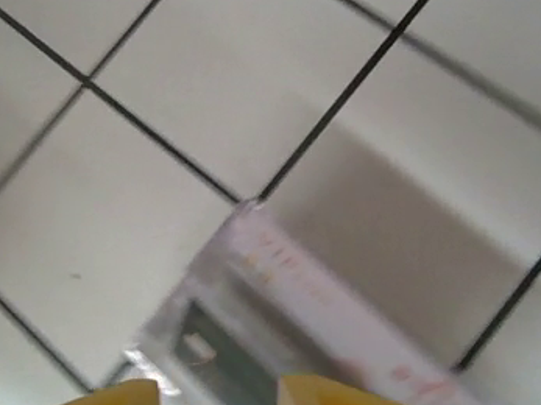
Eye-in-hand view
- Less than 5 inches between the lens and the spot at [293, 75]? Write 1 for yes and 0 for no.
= 0
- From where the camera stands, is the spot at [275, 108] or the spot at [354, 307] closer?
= spot at [354, 307]
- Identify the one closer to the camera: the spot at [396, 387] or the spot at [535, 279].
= spot at [396, 387]
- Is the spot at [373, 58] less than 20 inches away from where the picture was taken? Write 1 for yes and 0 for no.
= 1
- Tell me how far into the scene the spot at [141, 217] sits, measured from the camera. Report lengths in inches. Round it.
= 10
